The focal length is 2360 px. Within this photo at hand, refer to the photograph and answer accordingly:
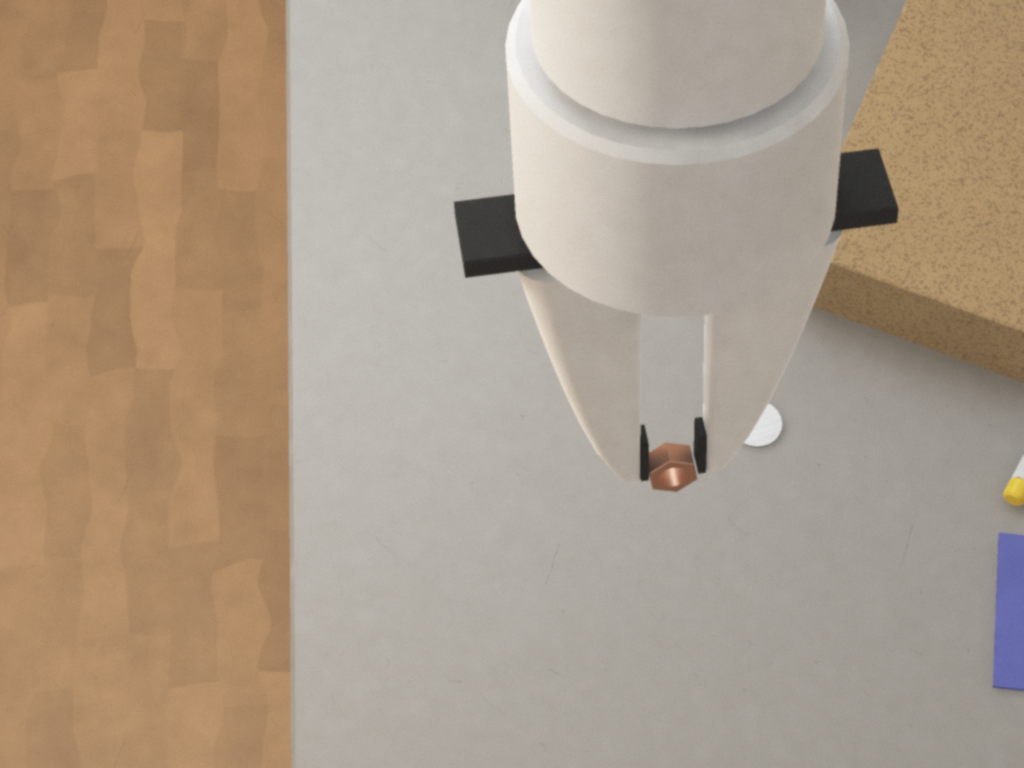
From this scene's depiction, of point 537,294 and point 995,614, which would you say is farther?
point 995,614

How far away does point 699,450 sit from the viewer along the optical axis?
0.65 meters

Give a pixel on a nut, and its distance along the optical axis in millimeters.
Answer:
[671,467], 652 millimeters

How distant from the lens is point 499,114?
1.10 meters

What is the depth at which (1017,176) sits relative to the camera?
103.4 cm

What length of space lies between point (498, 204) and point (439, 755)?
16.81 inches

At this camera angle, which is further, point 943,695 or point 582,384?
point 943,695

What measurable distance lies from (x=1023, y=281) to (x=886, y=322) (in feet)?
0.21

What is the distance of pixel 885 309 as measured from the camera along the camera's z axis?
1.03 m

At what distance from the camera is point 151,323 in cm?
189.8

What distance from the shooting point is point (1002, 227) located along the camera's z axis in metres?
1.02

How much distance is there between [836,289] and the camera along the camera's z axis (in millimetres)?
1032

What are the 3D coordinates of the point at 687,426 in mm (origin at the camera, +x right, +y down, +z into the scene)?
(76, 18, 1027)

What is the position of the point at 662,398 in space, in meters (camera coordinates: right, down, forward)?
(0.066, 0.006, 1.033)

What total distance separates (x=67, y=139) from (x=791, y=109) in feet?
5.03

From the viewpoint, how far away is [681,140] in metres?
0.51

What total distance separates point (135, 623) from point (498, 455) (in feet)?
2.69

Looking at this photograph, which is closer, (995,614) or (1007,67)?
(995,614)
